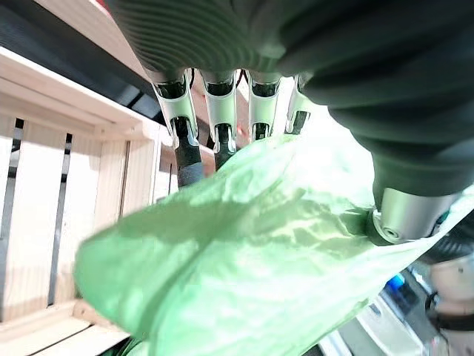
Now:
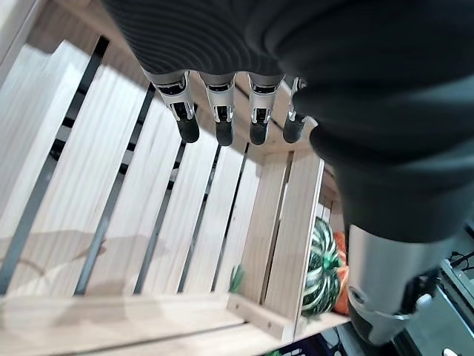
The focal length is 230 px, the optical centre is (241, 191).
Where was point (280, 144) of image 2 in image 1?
[112, 133]
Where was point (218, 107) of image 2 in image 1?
moved
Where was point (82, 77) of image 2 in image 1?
out of view
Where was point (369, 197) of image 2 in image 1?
on the gripper
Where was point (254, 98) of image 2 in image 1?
moved
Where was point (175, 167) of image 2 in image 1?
out of view
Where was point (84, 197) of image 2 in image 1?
out of view
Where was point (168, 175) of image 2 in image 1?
out of view
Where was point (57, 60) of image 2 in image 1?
out of view
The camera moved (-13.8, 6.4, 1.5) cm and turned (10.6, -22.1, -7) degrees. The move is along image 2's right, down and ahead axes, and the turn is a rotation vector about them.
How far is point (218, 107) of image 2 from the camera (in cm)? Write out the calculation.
Same point in image 1: it moved, so can't triangulate
Estimated depth: about 15.6 cm
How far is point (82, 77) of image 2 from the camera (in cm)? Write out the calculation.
Same point in image 1: out of view, so can't triangulate
Estimated depth: about 30.9 cm
